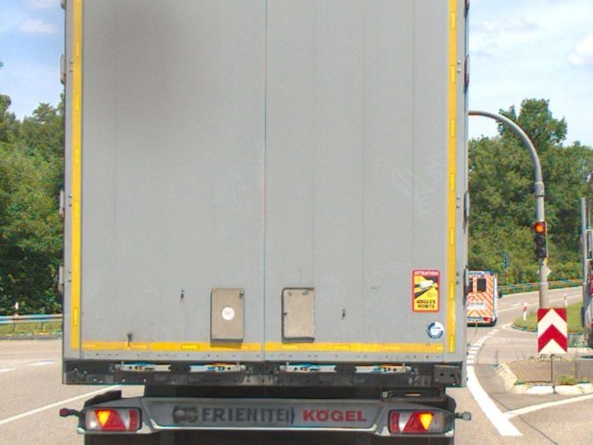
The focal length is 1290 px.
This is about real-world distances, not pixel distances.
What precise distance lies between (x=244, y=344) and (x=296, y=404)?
4381 mm

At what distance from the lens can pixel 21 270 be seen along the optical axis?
61.0 metres

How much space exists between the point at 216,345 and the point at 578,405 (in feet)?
38.7

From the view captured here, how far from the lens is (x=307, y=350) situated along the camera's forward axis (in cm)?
795

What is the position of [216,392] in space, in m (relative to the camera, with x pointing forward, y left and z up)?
(10.18, 0.63, -1.29)

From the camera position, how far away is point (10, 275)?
60692 mm

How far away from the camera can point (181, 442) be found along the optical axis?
889 centimetres

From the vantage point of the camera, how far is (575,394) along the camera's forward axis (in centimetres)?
2115

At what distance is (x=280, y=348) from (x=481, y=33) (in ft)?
7.30

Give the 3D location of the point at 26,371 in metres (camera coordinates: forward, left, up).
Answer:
(29.28, 6.10, -3.22)

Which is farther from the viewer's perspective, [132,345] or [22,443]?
[22,443]

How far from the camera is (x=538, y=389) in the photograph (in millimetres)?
21332

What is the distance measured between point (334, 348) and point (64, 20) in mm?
2544

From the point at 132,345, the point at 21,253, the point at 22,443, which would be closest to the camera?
the point at 132,345

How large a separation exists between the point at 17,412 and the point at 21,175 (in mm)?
45608

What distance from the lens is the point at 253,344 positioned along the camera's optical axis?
26.1ft

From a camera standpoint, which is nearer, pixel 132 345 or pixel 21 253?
pixel 132 345

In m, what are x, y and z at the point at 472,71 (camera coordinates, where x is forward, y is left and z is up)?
(7.97, -1.09, 0.89)

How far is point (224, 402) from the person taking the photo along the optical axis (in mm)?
10168

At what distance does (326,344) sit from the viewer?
7.93 metres

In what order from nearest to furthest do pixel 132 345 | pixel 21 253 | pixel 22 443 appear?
pixel 132 345, pixel 22 443, pixel 21 253

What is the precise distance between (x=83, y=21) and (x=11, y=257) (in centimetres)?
5486
